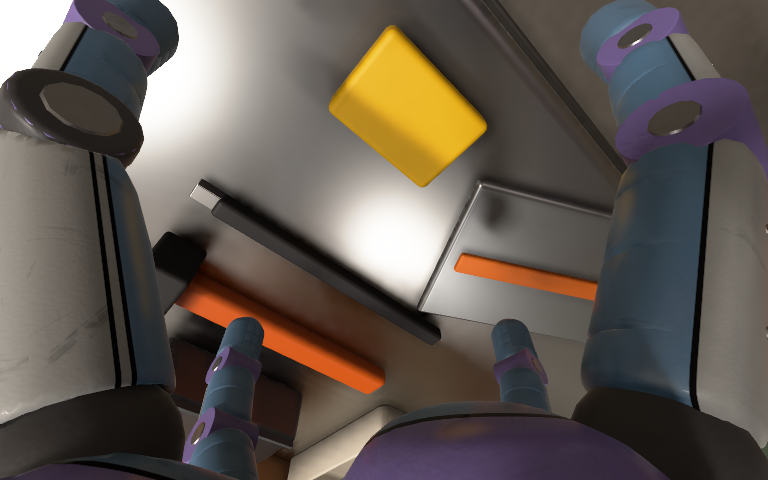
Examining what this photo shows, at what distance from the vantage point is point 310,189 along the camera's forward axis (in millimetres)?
231

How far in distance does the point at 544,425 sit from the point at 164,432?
5.0 centimetres

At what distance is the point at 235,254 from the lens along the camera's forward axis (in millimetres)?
262

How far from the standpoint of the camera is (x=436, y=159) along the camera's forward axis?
0.654 feet

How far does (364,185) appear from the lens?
9.02 inches

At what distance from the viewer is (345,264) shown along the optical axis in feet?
0.881

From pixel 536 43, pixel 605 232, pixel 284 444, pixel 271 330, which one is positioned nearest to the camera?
pixel 605 232

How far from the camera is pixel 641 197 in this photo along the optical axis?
0.219 feet

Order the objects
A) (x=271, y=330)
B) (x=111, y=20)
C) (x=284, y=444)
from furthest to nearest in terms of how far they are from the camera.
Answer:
(x=284, y=444) → (x=271, y=330) → (x=111, y=20)

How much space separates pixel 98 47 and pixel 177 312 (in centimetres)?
25.8

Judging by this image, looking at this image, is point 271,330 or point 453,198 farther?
point 271,330

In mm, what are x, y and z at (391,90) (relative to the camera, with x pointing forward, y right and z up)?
(178, 4, 72)

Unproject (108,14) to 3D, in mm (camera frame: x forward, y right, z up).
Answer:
(95, -71, 58)

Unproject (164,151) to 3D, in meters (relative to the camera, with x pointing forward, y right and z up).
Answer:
(0.215, -0.128, 0.052)

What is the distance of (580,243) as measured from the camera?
247 millimetres

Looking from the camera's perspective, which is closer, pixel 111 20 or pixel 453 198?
pixel 111 20

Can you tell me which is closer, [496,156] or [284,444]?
[496,156]

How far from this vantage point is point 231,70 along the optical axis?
0.618 feet

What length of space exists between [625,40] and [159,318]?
129 mm

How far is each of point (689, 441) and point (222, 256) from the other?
267 millimetres

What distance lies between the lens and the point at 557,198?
0.765 feet

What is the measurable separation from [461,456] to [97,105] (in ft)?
0.293
